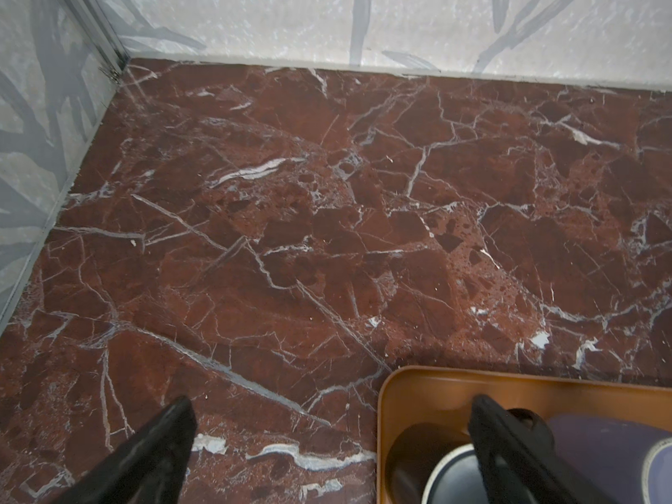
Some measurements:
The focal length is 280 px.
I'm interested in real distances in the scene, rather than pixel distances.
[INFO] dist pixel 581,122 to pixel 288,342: 50cm
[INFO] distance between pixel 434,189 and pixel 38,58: 53cm
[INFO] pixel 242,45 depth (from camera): 45cm
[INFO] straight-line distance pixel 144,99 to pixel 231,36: 16cm
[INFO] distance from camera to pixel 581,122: 42cm
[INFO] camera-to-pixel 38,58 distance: 35cm
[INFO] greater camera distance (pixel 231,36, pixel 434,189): pixel 231,36
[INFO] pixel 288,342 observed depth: 28cm
